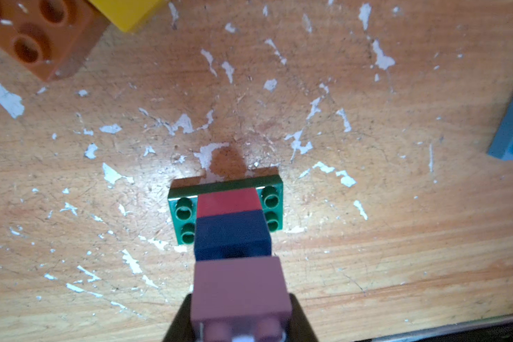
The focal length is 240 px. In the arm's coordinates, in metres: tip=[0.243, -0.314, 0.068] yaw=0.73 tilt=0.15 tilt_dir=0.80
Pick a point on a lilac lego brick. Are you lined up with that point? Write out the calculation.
Lilac lego brick: pixel (242, 306)
Where the gripper would land: (237, 304)
Error right in the picture: about -0.001 m
Error up in the picture: about 0.018 m
Picture right, in the arm's axes = (cos(yaw), sin(yaw)) = (cos(0.73), sin(0.73)) = (0.745, 0.667)
Picture up, in the arm's axes = (-sin(yaw), cos(yaw)) = (-0.667, 0.745)
Move = error right * picture right + error up * picture up = -0.001 * (0.745, 0.667) + 0.018 * (-0.667, 0.745) = (-0.013, 0.013) m
Goal = tip + move = (0.243, -0.314) + (-0.013, 0.013) = (0.230, -0.301) m
Length of the move = sqrt((-0.013)^2 + 0.013^2) = 0.018 m
Lined up (within 0.02 m)? 0.018 < 0.02, so yes
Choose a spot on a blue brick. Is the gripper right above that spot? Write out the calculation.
Blue brick: pixel (230, 236)
Where the gripper would land: (237, 304)
Error right in the picture: about -0.001 m
Error up in the picture: about 0.020 m
Picture right, in the arm's axes = (cos(yaw), sin(yaw)) = (cos(0.73), sin(0.73)) = (0.745, 0.667)
Picture up, in the arm's axes = (-sin(yaw), cos(yaw)) = (-0.667, 0.745)
Move = error right * picture right + error up * picture up = -0.001 * (0.745, 0.667) + 0.020 * (-0.667, 0.745) = (-0.014, 0.014) m
Goal = tip + move = (0.243, -0.314) + (-0.014, 0.014) = (0.229, -0.300) m
Length of the move = sqrt((-0.014)^2 + 0.014^2) = 0.01980 m
Lined up (within 0.02 m)? 0.01980 < 0.02, so yes
